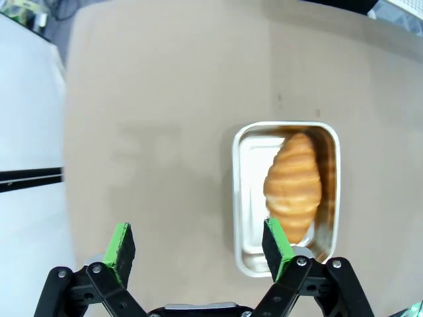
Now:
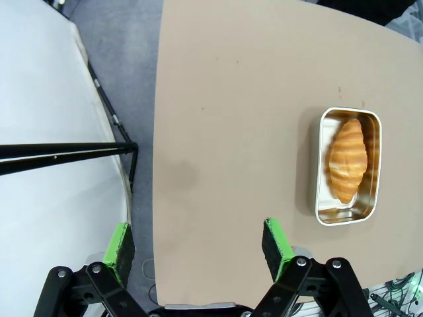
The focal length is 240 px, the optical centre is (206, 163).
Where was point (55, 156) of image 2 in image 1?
[10, 183]
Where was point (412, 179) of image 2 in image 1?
[398, 203]
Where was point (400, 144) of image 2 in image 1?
[379, 159]
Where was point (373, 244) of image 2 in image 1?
hidden
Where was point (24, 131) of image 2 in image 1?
out of view
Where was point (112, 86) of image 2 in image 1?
hidden
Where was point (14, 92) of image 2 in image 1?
out of view
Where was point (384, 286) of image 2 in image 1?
out of view
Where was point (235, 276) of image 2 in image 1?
out of view
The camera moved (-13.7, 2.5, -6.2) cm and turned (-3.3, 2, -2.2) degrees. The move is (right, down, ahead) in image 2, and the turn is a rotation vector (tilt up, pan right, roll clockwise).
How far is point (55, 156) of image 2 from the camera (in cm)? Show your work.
Match in image 1: (10, 183)
Lens distortion: too large to triangulate
Depth ≈ 50.2 cm
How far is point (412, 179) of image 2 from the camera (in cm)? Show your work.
Match in image 1: (398, 203)
Lens distortion: too large to triangulate
Depth ≈ 38.6 cm
